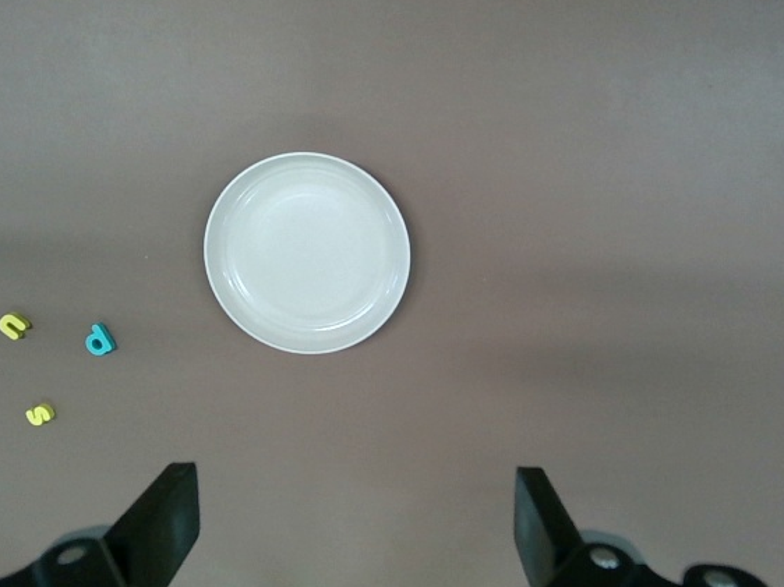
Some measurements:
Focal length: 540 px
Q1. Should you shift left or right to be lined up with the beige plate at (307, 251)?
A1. Left.

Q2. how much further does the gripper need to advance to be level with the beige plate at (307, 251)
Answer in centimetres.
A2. About 38.8 centimetres.

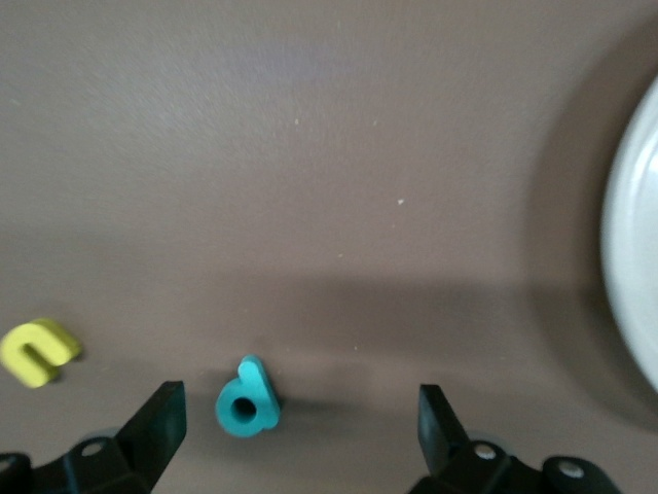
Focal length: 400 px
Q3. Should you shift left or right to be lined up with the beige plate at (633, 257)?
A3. Right.

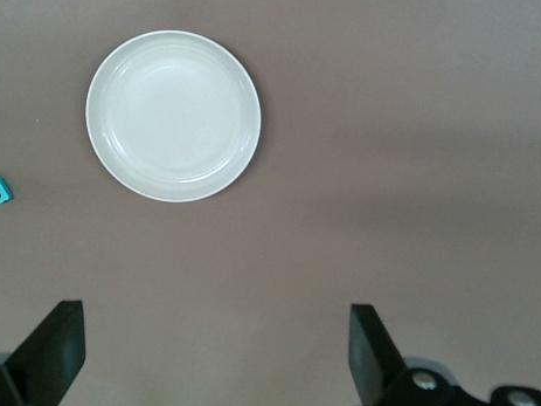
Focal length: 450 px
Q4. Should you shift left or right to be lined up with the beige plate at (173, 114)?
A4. Left.

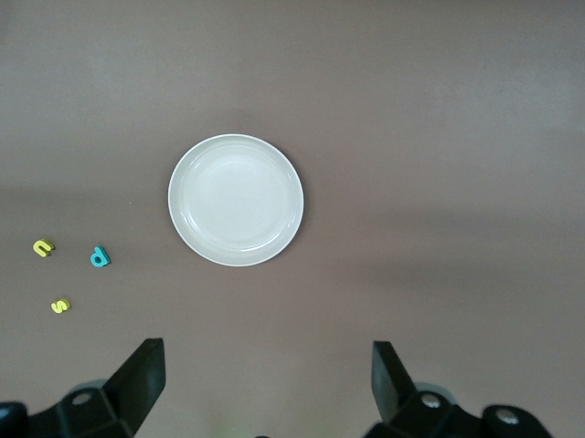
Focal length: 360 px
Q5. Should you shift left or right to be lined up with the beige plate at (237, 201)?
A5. Left.

